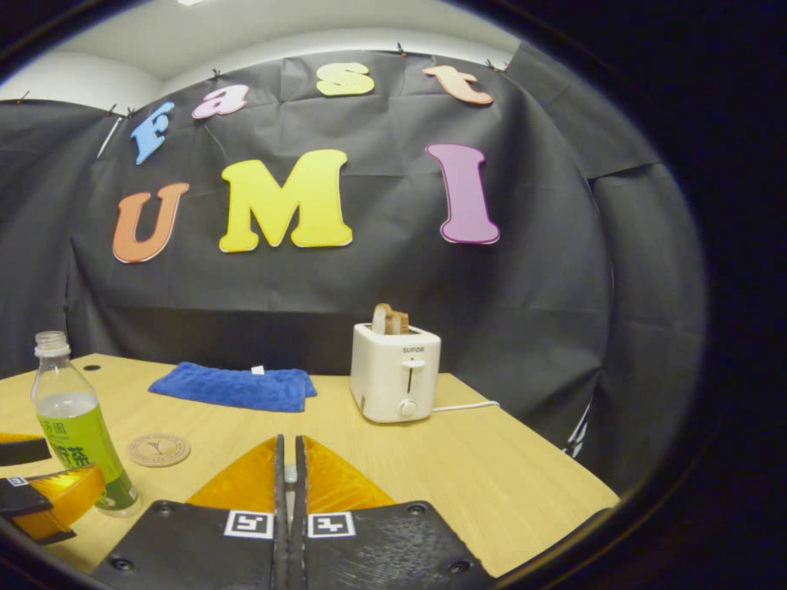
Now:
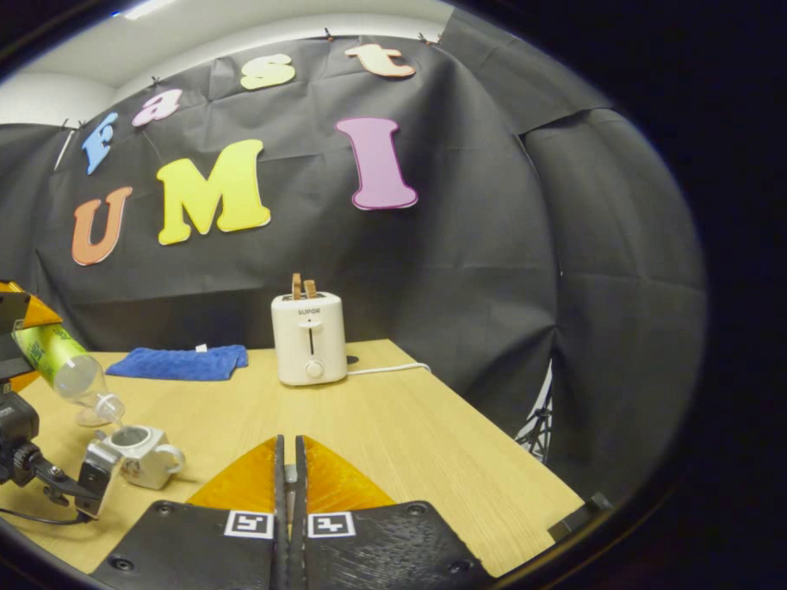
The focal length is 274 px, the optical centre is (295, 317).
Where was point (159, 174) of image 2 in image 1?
[225, 173]
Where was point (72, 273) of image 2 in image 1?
[111, 269]
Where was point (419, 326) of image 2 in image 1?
[484, 362]
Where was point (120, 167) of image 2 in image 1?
[176, 161]
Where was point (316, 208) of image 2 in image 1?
[402, 235]
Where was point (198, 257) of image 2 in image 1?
[265, 271]
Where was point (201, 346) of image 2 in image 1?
[257, 367]
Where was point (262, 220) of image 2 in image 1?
[342, 239]
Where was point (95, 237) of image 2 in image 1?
[141, 233]
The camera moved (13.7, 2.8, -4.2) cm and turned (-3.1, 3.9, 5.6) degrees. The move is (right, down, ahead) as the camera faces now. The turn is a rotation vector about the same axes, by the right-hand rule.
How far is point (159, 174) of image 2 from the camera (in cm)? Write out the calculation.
Same point in image 1: (225, 173)
Lens distortion: too large to triangulate
Depth ≈ 71.4 cm
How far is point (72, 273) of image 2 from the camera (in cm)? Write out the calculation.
Same point in image 1: (111, 269)
Lens distortion: too large to triangulate
Depth ≈ 80.8 cm
